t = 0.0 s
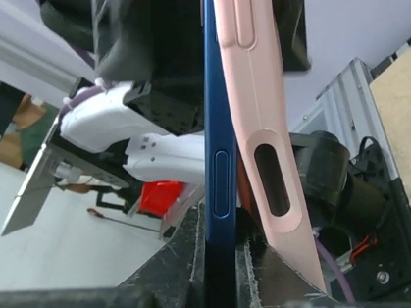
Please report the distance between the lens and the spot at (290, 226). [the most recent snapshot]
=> I'd estimate 97 mm.
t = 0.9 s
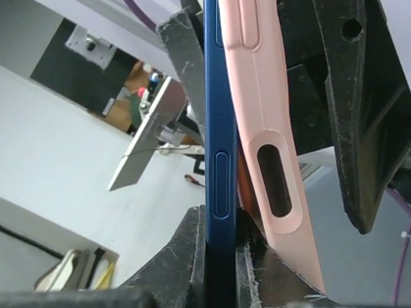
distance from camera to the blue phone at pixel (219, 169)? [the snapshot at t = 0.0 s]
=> 101 mm, roughly.
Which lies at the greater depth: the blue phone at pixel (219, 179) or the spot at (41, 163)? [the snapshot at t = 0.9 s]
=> The spot at (41, 163) is further.
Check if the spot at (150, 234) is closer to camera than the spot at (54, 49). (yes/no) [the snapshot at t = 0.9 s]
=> no
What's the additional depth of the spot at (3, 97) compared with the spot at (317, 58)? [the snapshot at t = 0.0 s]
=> Around 436 mm, I think.
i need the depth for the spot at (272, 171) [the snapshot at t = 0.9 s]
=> Estimated at 98 mm.
